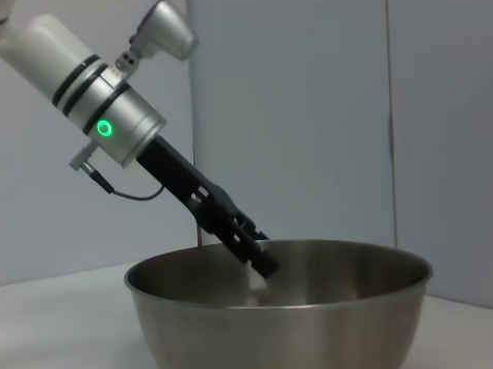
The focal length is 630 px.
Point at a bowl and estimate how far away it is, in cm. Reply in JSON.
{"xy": [309, 342], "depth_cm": 37.1}
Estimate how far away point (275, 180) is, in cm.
89.1
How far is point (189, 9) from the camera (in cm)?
99.6
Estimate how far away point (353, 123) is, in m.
0.76
